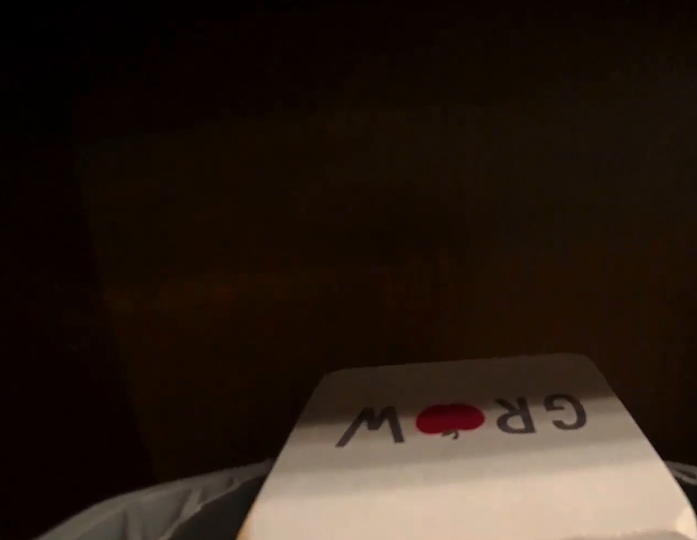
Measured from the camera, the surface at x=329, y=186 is 28.5 cm away.
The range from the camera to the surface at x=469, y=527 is 7.5 cm.
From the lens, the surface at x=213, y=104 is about 28.5 cm away.
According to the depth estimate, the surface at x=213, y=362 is 31.5 cm from the camera.
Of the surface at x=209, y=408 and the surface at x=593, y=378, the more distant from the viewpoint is the surface at x=209, y=408.
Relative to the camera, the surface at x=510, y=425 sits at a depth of 10.1 cm.
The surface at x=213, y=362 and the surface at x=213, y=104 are 13.9 cm apart.
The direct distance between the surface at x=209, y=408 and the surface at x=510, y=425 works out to 25.4 cm.
